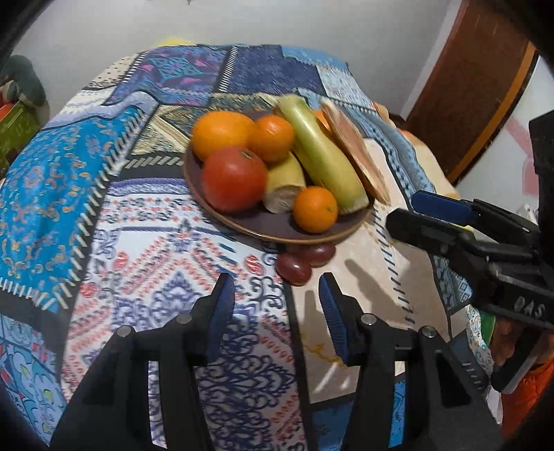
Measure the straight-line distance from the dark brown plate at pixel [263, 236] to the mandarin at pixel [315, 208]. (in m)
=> 0.040 m
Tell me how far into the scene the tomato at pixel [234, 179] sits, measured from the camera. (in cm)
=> 13.1 cm
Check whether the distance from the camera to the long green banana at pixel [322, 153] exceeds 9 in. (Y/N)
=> N
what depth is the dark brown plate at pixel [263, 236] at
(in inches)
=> 5.6 in
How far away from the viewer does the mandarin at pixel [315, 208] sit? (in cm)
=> 14.5 cm
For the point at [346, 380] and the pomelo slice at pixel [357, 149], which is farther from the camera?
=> the pomelo slice at pixel [357, 149]
